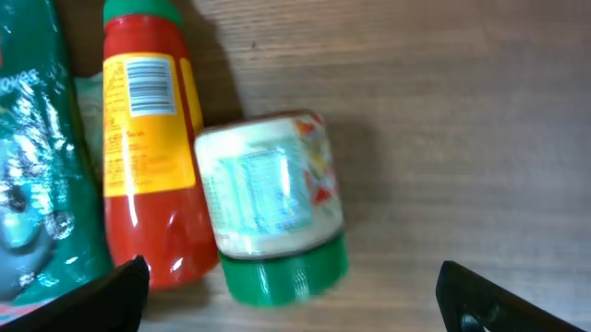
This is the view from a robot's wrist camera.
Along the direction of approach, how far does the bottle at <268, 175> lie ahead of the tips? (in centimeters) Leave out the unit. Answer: 3.9
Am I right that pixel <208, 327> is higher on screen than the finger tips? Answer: no
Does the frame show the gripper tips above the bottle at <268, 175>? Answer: no
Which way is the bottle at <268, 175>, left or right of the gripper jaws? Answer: left
